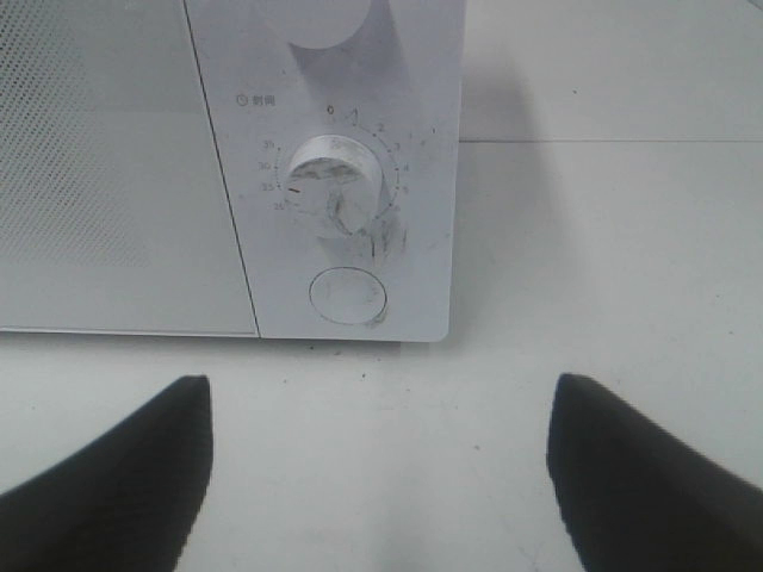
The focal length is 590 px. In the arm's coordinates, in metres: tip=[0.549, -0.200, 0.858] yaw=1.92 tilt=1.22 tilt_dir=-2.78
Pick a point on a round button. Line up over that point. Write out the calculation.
Round button: at (348, 297)
Where the gripper would land: below the picture
Offset right in the picture ≈ -0.014 m
Offset up in the picture ≈ 0.130 m
Picture right, in the arm's axes = (cos(yaw), sin(yaw)) = (cos(1.92), sin(1.92)) = (-0.342, 0.940)
Picture up, in the arm's axes = (-sin(yaw), cos(yaw)) = (-0.940, -0.342)
Move = offset right × picture right + offset up × picture up = -0.014 × (-0.342, 0.940) + 0.130 × (-0.940, -0.342) = (-0.117, -0.058) m
Target = tip + move = (0.549, -0.200) + (-0.117, -0.058) = (0.432, -0.258) m
Distance to move = √((-0.117)² + (-0.058)²) = 0.131 m
Lined up already (within 0.02 m)? 0.131 ≥ 0.02, so no
